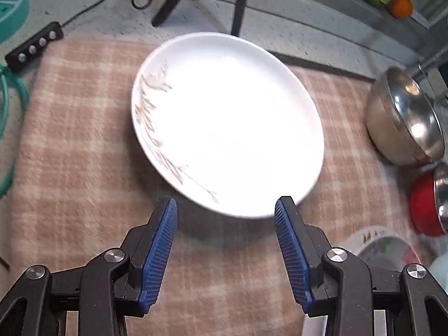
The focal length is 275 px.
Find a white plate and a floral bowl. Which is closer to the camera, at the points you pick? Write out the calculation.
White plate: at (227, 121), depth ≈ 25.7 cm
Floral bowl: at (379, 242), depth ≈ 22.0 cm
Compare the depths: 22.0 < 25.7
Closer: floral bowl
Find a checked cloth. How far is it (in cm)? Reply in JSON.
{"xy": [88, 148], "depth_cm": 19.4}
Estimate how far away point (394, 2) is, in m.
0.472
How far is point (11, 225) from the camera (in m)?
0.141
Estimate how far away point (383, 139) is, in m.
0.297
